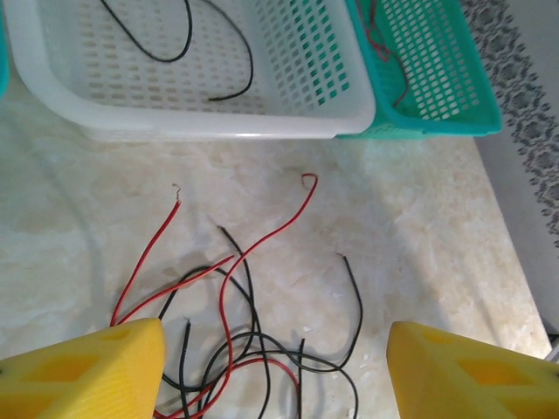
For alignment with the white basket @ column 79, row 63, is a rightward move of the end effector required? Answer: no
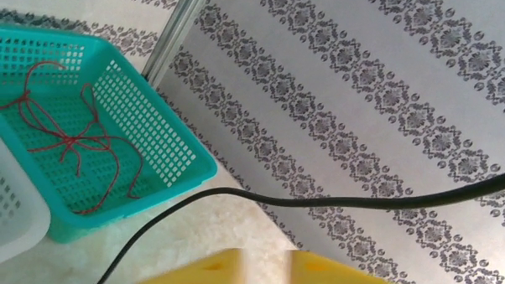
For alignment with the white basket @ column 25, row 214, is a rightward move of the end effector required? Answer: no
